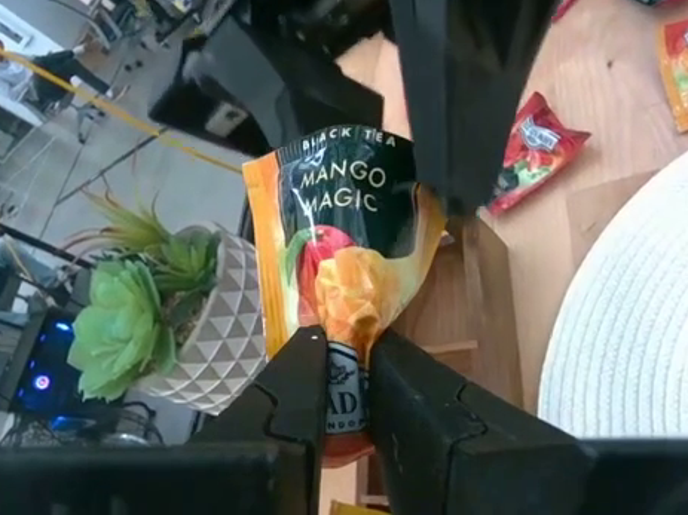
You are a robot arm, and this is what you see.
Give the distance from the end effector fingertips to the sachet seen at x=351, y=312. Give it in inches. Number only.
0.8
